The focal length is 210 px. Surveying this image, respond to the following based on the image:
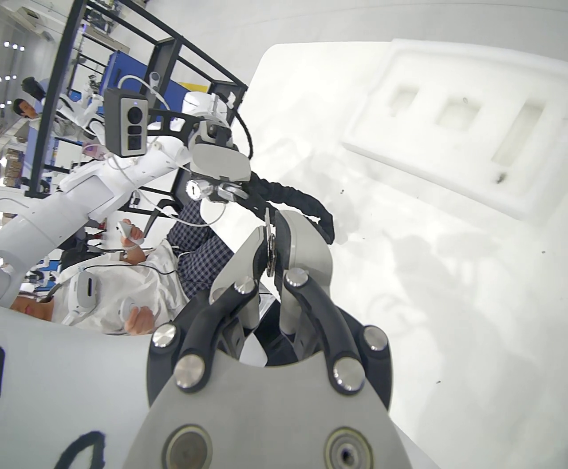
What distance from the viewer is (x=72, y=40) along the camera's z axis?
0.614 metres

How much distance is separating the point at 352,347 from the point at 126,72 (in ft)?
7.066

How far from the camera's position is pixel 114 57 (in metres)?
1.451

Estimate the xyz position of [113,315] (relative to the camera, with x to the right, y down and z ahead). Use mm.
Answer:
(-534, 293, 678)

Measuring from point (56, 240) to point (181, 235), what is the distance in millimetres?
456

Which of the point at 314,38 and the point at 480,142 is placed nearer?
the point at 480,142

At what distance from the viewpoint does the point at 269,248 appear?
0.117 metres

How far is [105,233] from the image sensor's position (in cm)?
323.4

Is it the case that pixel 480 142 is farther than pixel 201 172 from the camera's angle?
Yes

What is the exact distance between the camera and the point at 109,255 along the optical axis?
856mm

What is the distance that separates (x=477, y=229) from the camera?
29.6 cm

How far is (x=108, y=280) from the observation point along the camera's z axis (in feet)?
2.455

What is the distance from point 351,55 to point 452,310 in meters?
0.529

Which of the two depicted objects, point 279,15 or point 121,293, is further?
point 279,15

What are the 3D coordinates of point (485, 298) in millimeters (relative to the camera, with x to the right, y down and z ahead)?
(302, 104, 280)

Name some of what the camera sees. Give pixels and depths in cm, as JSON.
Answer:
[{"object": "keyhole", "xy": [193, 191], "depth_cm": 19.5}, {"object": "silver key", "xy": [270, 249], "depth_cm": 11.7}]

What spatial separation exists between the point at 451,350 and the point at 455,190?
0.797ft

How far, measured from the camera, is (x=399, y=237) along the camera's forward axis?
1.196 feet
